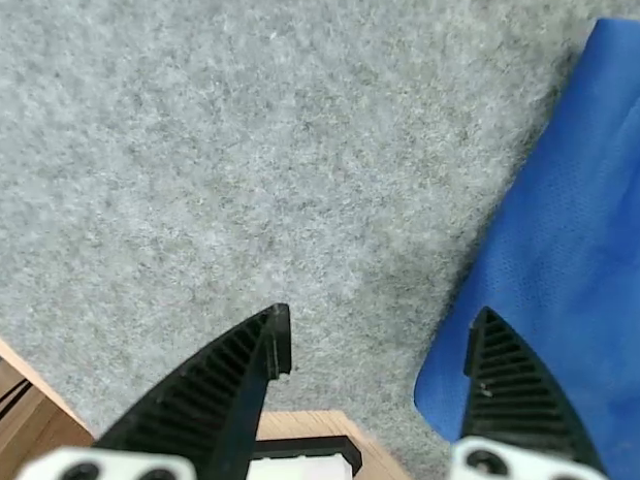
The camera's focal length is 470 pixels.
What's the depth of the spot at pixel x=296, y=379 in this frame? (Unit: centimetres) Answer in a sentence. The spot at pixel x=296, y=379 appears at a camera distance of 19.1 centimetres.
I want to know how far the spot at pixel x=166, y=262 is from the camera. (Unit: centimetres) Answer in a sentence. The spot at pixel x=166, y=262 is at a depth of 17.0 centimetres.
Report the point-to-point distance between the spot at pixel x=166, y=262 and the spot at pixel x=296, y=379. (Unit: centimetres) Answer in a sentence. The distance from the spot at pixel x=166, y=262 to the spot at pixel x=296, y=379 is 7.0 centimetres.
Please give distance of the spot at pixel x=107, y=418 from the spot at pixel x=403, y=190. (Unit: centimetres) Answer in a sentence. The spot at pixel x=403, y=190 lies at a distance from the spot at pixel x=107, y=418 of about 15.3 centimetres.
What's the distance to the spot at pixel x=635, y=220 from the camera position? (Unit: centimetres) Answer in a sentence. The distance between the lens and the spot at pixel x=635, y=220 is 14.9 centimetres.
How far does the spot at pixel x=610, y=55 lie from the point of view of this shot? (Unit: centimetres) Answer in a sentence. Along the camera's viewing axis, the spot at pixel x=610, y=55 is 13.2 centimetres out.
